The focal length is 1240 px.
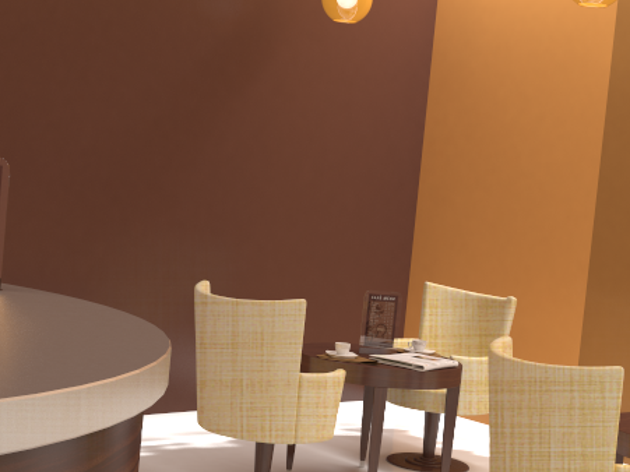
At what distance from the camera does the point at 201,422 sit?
5759 mm

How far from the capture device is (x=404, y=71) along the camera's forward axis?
27.6ft

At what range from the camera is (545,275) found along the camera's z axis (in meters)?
7.68

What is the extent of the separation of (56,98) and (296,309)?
6.39 ft

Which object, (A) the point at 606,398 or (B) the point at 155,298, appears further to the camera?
(B) the point at 155,298

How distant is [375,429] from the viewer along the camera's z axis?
19.7 feet

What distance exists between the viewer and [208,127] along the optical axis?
7343mm

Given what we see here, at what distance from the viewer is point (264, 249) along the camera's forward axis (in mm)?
7743

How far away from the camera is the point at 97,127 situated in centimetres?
675

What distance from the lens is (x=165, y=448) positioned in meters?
6.83

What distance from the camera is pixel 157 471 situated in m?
6.29

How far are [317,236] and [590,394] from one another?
13.1 feet

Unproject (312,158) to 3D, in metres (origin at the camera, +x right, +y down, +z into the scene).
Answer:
(-0.02, -0.50, 7.94)

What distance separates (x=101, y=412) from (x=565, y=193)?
5.56m

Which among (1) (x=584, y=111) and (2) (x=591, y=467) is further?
(1) (x=584, y=111)

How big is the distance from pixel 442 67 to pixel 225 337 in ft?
11.6

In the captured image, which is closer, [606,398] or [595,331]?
[606,398]

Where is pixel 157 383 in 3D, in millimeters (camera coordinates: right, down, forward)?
(-352, 329, 2759)

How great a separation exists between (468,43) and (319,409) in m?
3.50

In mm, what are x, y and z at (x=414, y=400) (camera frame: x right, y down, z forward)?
(548, 908, 6840)

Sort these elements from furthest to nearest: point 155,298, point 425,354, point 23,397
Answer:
point 155,298 → point 425,354 → point 23,397

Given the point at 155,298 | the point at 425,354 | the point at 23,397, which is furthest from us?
the point at 155,298

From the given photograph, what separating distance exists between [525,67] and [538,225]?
40.0 inches
